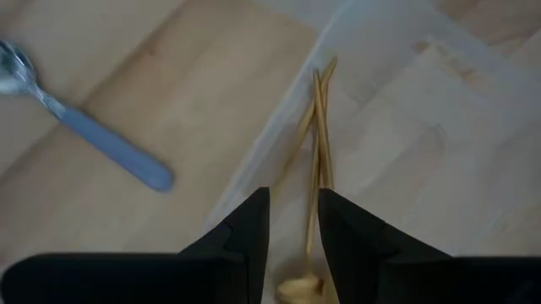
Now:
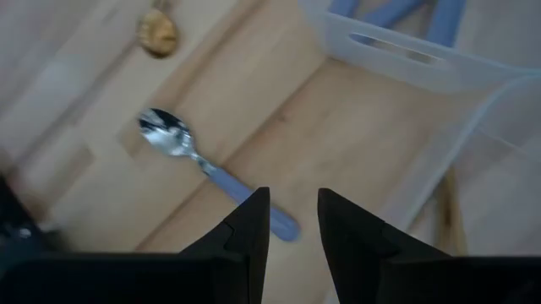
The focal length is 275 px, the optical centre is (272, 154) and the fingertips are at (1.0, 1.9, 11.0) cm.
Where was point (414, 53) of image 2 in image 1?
out of view
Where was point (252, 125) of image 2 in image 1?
[115, 57]
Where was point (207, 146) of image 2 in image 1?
[57, 81]
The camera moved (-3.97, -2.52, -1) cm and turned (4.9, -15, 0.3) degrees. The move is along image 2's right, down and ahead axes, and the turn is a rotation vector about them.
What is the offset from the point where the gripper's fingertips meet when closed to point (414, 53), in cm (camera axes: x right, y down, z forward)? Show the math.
Match in image 1: out of view, so can't triangulate
Depth by eye ≈ 20.0 cm
Right of the camera ≈ 10.5 cm
Down from the camera ≈ -7.5 cm
From the fingertips = (right, down, depth) − fingertips = (10.5, -7.5, 20.0) − (1.0, 1.9, 11.0) = (9.5, -9.4, 9.0) cm
Between the fingers? no
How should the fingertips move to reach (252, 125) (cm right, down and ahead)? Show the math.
Match in image 1: (115, 57)
Lens distortion: small
Corrected for the turn = (115, 57) rotated by (-4.9, 15, -0.3) degrees = (202, 92)
Disparity in x = 202 − 252 = -50 px
Pixels from centre = 202 − 272 = -70 px
Depth = (focal length × move right − pixels from centre × move ahead) / disparity = (275 × (-3.97) − (-70) × (-1)) / (-50) = (-1091.75 − 70) / (-50) = -1161.75 / (-50) = 23.2 cm
Right of the camera = (x − centre x) × depth / focal length = (252 − 272) × 23.2 / 275 = -1.7 cm
Down from the camera = (y − centre y) × depth / focal length = (125 − 154) × 23.2 / 275 = -2.4 cm
From the fingertips = (right, down, depth) − fingertips = (-1.7, -2.4, 23.2) − (1.0, 1.9, 11.0) = (-2.7, -4.3, 12.2) cm
Between the fingers? no
